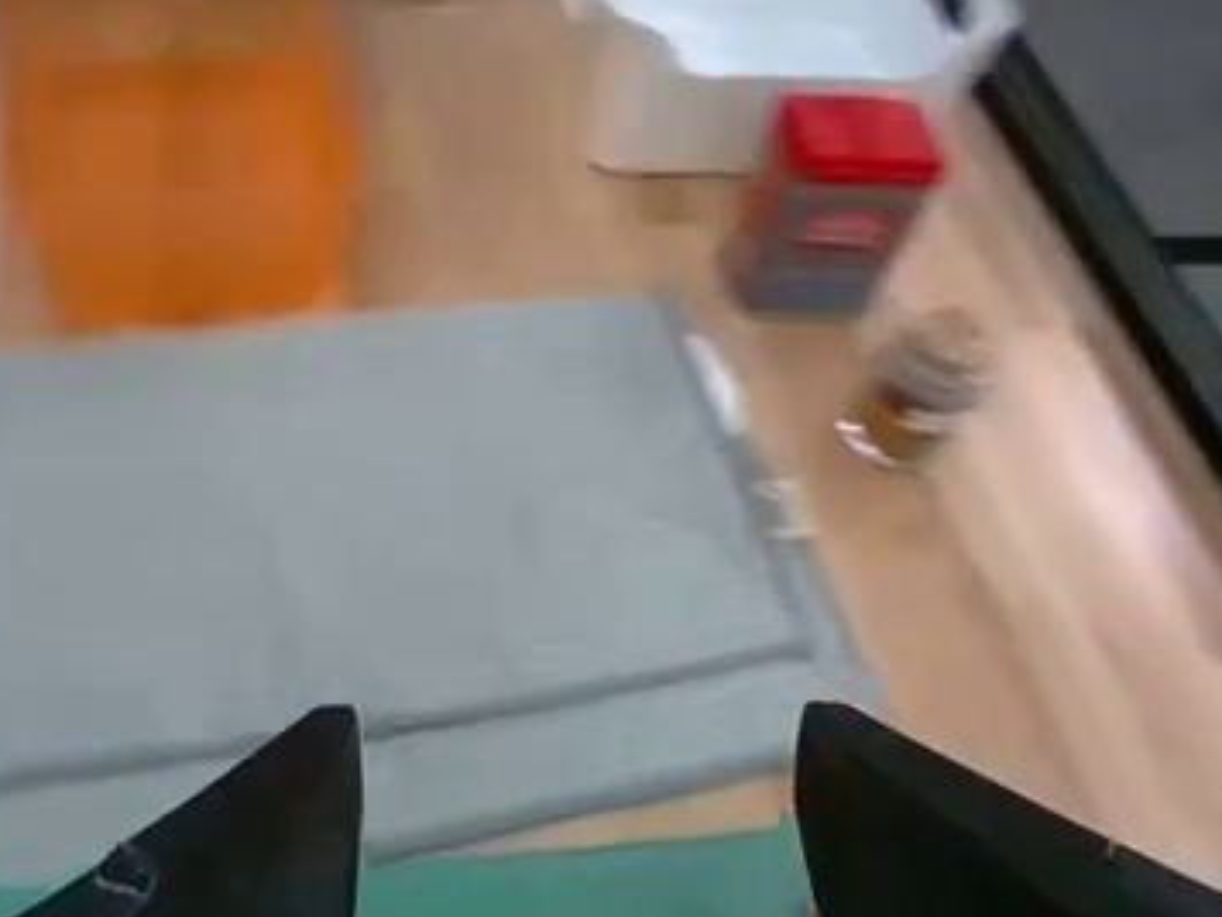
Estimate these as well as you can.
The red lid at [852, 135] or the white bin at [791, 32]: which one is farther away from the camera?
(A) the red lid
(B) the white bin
(B) the white bin
